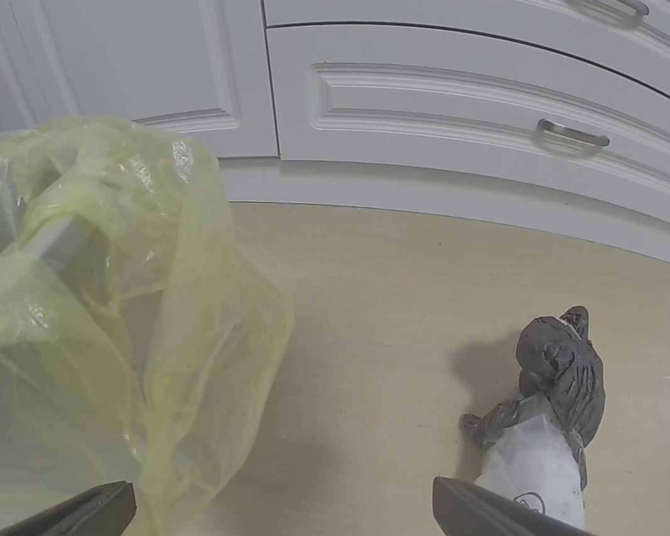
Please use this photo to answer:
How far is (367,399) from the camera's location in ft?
0.942

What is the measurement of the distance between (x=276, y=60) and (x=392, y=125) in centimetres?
16.9

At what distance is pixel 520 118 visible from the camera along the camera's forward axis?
1.284ft

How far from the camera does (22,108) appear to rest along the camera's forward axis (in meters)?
0.404

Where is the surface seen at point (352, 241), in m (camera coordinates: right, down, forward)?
(0.025, -0.037, 0.465)

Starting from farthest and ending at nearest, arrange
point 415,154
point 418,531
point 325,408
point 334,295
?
1. point 415,154
2. point 334,295
3. point 325,408
4. point 418,531

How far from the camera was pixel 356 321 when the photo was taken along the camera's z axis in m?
0.357

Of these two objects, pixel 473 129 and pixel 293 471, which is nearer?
pixel 293 471

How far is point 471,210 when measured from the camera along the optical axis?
0.506m

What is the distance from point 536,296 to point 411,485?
0.293 m

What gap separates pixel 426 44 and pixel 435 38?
1.3 cm

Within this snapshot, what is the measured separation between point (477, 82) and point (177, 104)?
401 mm

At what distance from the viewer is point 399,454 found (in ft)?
0.816

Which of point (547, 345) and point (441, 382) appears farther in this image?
point (441, 382)

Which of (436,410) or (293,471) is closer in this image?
(293,471)

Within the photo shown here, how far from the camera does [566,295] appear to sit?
40.4cm

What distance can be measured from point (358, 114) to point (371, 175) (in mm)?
96

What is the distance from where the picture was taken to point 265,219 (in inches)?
19.94

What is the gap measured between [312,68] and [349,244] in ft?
0.771

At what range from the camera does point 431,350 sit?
13.05 inches

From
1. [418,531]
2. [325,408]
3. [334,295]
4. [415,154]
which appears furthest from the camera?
[415,154]

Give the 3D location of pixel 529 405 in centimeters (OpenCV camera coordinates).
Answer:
(15.6, 10.0, 22.6)

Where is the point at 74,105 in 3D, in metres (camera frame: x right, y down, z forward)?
(-0.411, -0.293, 0.414)
